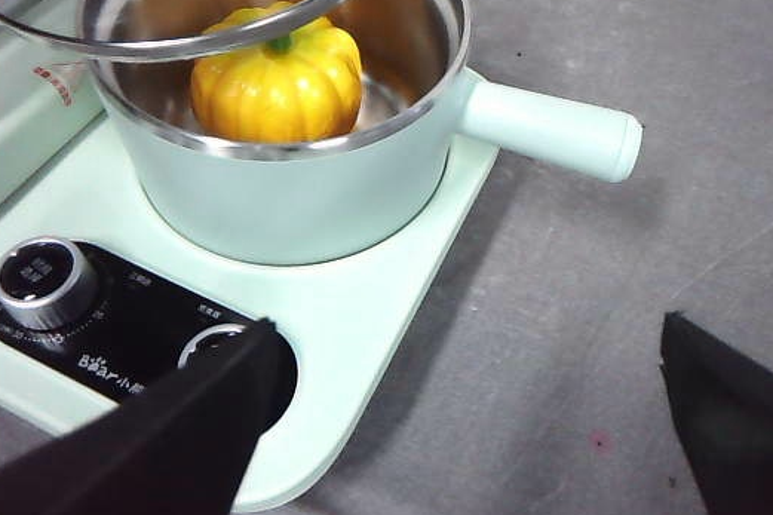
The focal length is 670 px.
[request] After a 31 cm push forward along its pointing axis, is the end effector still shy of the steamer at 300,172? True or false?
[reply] false
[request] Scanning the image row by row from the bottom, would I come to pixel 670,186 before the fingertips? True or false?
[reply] False.
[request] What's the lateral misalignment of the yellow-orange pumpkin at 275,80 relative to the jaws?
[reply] Laterally, the yellow-orange pumpkin at 275,80 lies away from the gripper tips by 8.7 cm left.
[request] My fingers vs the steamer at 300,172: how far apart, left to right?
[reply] To line the gripper up with the steamer at 300,172, it needs to move 6.3 cm left.
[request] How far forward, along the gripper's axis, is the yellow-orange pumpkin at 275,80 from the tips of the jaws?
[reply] Along the tool axis, the yellow-orange pumpkin at 275,80 sits beyond the tool tip by 19.1 cm.
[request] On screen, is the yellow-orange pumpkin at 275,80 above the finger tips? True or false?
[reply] True.
